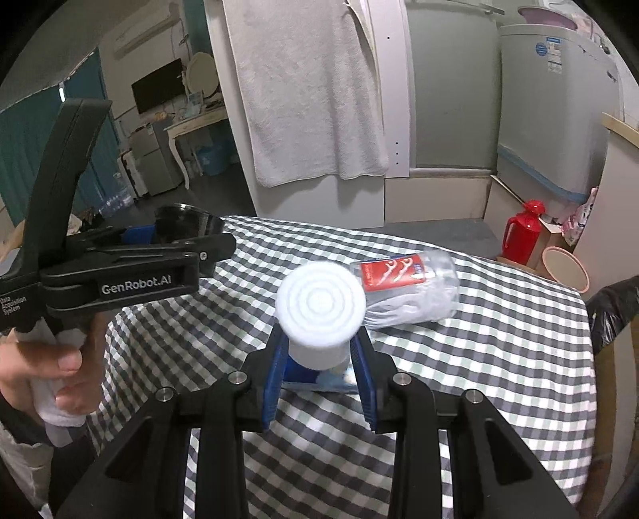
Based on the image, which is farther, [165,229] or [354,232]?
[354,232]

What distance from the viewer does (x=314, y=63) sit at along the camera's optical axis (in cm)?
66.5

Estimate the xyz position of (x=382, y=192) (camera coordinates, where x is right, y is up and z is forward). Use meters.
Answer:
(0.291, 0.347, 1.071)

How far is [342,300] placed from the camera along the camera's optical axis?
0.113 metres

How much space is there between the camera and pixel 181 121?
1751 mm

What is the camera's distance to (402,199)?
112.0 centimetres

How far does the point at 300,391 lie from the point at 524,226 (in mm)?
897

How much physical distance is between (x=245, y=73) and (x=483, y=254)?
4.092ft

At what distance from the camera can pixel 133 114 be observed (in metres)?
1.844

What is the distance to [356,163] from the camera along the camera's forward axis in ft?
3.074

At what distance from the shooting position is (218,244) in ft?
0.499

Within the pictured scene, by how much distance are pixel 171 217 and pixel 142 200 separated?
3.121 meters

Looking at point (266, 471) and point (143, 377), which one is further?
point (143, 377)

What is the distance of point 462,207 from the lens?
3.668ft

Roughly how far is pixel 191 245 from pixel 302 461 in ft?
0.541

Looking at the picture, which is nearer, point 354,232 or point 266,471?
point 266,471

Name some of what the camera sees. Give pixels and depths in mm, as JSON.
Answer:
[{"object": "red label", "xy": [393, 272], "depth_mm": 186}, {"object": "container", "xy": [188, 224], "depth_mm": 159}, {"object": "round ribbed cap", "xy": [320, 304], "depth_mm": 112}]

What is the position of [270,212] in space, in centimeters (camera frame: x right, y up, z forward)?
(-23.2, 26.6, 115.4)
